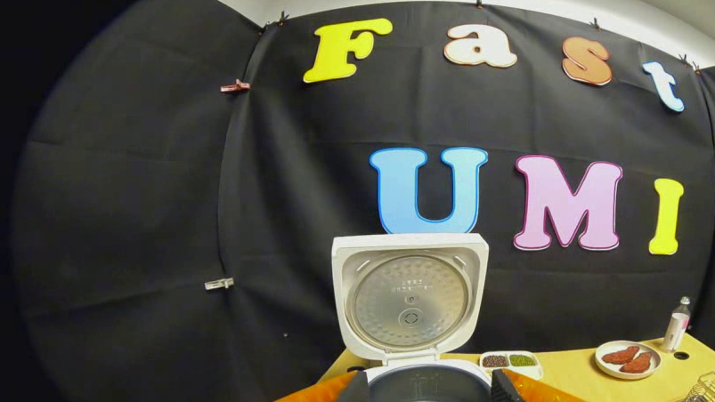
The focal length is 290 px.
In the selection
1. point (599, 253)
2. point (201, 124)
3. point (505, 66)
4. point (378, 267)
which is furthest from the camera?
point (201, 124)

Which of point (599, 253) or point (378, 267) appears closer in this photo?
point (378, 267)

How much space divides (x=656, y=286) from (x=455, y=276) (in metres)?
0.807

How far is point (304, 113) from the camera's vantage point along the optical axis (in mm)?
871

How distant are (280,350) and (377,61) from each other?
1.125 metres

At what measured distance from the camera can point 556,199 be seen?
65.1 cm

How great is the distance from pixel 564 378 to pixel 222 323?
101.5 centimetres

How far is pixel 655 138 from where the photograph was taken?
51.6 cm

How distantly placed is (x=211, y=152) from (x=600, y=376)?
4.385 ft

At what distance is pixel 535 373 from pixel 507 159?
0.649 meters

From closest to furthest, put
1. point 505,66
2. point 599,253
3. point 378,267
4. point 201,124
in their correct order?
point 378,267, point 599,253, point 505,66, point 201,124

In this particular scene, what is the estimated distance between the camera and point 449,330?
1.363ft

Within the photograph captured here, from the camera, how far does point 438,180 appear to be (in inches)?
29.56

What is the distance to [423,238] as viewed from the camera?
15.60 inches

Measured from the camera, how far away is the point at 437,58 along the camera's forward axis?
772 millimetres

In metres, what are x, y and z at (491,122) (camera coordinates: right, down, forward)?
(0.360, -0.268, 0.720)

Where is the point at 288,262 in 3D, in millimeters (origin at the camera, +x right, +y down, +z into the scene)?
(-223, 209, 856)

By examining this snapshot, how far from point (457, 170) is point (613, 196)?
0.486m

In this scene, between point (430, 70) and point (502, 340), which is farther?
point (430, 70)

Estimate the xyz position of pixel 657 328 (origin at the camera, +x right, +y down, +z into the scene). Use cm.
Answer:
(99.5, 45.6, 45.3)

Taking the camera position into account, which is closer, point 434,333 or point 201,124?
point 434,333

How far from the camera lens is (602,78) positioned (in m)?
0.596

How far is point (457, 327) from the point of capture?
0.412m
